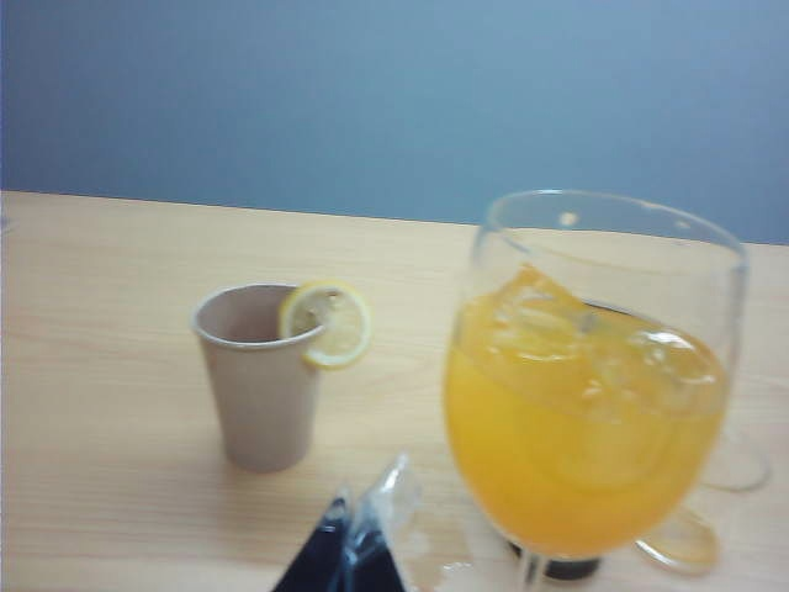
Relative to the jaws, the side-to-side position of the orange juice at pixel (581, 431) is 0.052 m right.
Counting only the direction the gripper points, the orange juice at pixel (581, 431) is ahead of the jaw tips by 0.040 m.
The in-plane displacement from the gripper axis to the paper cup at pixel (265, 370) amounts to 0.065 m left and 0.094 m down.
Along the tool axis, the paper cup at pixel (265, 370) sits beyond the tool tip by 0.170 m.
